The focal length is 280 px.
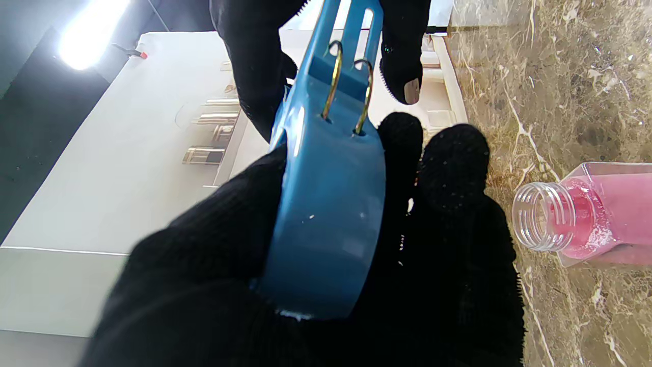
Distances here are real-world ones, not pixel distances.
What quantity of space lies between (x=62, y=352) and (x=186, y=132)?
78.7 cm

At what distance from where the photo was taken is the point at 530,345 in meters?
0.406

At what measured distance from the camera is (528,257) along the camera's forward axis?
1.358ft

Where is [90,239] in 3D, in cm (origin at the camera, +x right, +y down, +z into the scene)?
(-59.5, 12.7, 68.3)

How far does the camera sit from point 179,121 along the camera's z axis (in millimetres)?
857

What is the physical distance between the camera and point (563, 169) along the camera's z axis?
342mm

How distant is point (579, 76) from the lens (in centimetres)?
31.4

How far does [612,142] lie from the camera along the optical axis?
273mm

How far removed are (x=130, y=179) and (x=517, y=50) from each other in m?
0.932

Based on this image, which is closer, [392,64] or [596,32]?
[392,64]

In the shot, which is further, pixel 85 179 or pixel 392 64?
pixel 85 179

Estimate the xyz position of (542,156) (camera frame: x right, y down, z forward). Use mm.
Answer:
(293, -43, 382)

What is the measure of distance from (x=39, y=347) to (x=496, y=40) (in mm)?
1500

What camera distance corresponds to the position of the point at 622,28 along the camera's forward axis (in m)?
0.260

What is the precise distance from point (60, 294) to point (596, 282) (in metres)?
1.147

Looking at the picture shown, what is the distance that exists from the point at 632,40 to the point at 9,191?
294.6cm

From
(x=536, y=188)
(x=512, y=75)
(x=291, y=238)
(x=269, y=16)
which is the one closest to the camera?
(x=291, y=238)

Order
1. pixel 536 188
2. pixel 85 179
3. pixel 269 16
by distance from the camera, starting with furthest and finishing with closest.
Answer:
1. pixel 85 179
2. pixel 536 188
3. pixel 269 16

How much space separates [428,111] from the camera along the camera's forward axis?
33.04 inches

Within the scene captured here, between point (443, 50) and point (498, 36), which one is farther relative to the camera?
point (443, 50)

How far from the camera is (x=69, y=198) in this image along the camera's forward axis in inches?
29.76

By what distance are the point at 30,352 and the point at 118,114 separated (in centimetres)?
80.4

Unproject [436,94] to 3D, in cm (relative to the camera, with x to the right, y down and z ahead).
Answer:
(33.5, -29.5, 87.5)
